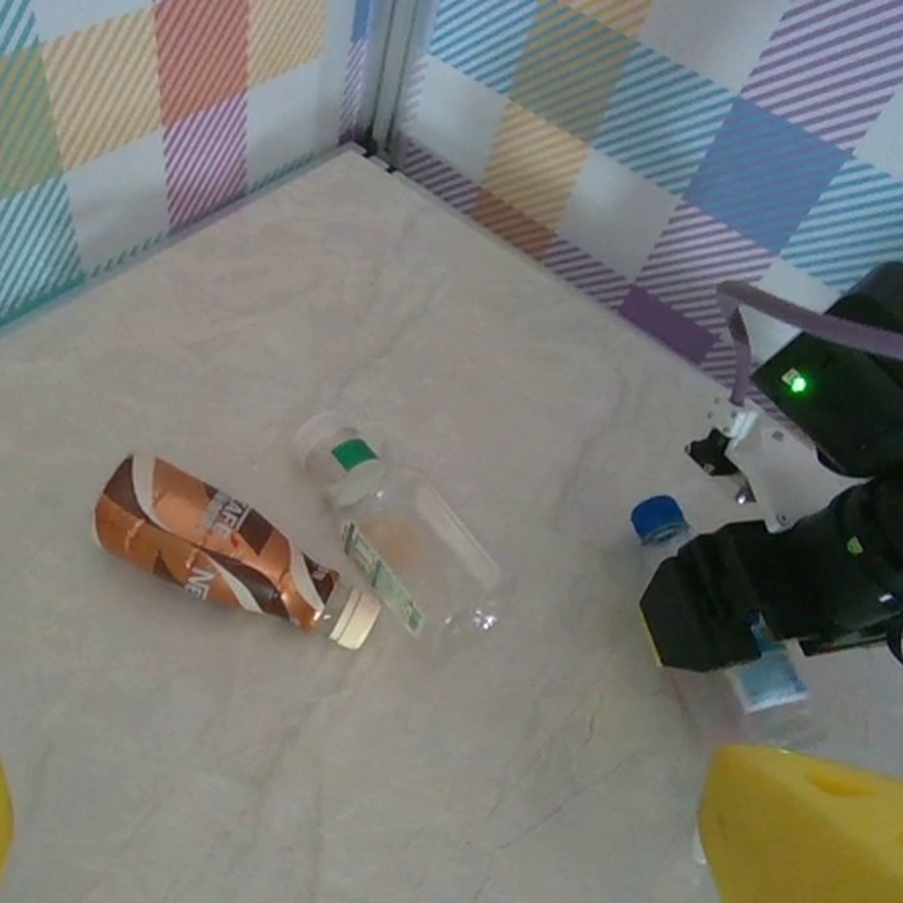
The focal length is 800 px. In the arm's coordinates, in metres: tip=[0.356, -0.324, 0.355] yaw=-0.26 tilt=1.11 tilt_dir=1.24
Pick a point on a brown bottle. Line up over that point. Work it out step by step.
Brown bottle: at (209, 537)
Spot straight below the gripper: below the picture
Error right in the picture ≈ -0.037 m
Error up in the picture ≈ 0.210 m
Picture right, in the arm's axes = (cos(yaw), sin(yaw)) = (cos(-0.26), sin(-0.26)) = (0.966, -0.257)
Picture up, in the arm's axes = (-sin(yaw), cos(yaw)) = (0.257, 0.966)
Move = error right × picture right + error up × picture up = -0.037 × (0.966, -0.257) + 0.210 × (0.257, 0.966) = (0.018, 0.212) m
Goal = tip + move = (0.356, -0.324) + (0.018, 0.212) = (0.374, -0.112) m
Distance to move = √(0.018² + 0.212²) = 0.213 m
Lined up before moving (within 0.02 m)? 0.213 ≥ 0.02, so no
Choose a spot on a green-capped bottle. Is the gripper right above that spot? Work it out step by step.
Green-capped bottle: at (401, 531)
Spot straight below the gripper: below the picture
Error right in the picture ≈ 0.073 m
Error up in the picture ≈ 0.238 m
Picture right, in the arm's axes = (cos(yaw), sin(yaw)) = (cos(-0.26), sin(-0.26)) = (0.966, -0.257)
Picture up, in the arm's axes = (-sin(yaw), cos(yaw)) = (0.257, 0.966)
Move = error right × picture right + error up × picture up = 0.073 × (0.966, -0.257) + 0.238 × (0.257, 0.966) = (0.132, 0.211) m
Goal = tip + move = (0.356, -0.324) + (0.132, 0.211) = (0.488, -0.113) m
Distance to move = √(0.132² + 0.211²) = 0.249 m
Lined up (within 0.02 m)? 0.249 ≥ 0.02, so no
